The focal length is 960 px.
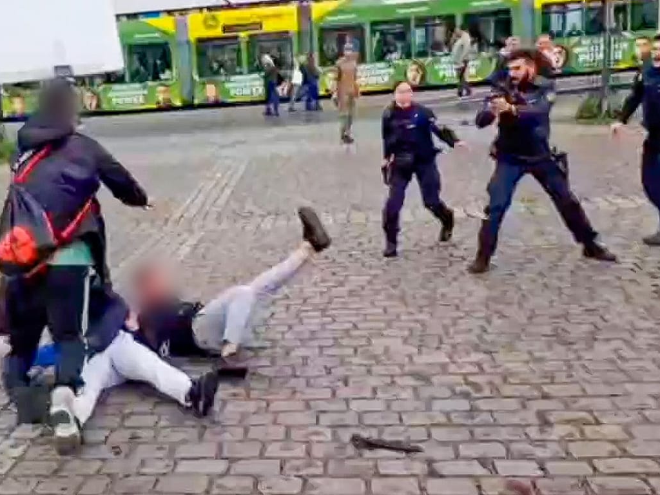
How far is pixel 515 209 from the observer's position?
10105 millimetres

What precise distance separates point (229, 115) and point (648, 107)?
20.0m

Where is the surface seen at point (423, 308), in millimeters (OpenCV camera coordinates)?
(643, 421, 6609)

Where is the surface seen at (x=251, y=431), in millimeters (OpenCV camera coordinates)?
(-377, 886, 4612)

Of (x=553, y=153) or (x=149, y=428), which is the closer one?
(x=149, y=428)

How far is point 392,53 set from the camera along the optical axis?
1133 inches

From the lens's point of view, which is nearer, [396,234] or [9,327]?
[9,327]

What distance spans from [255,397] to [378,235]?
436 cm

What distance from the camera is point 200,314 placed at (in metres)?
5.58

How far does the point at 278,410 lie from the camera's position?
4.88m

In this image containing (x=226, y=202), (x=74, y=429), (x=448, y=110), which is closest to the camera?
(x=74, y=429)

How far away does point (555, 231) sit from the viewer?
8.92m

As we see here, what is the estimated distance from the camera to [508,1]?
91.6 feet

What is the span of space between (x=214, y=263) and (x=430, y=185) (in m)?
2.04

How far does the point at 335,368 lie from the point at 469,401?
909 millimetres

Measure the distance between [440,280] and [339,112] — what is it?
12030mm

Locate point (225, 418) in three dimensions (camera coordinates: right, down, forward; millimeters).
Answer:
(-521, 857, 4800)

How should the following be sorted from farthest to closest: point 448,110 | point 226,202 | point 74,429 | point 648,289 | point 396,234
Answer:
point 448,110 > point 226,202 > point 396,234 > point 648,289 > point 74,429

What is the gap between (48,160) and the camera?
14.6 ft

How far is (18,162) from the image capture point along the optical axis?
14.9 feet

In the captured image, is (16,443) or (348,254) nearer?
(16,443)

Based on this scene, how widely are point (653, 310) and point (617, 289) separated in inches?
23.4

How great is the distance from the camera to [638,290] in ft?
22.2
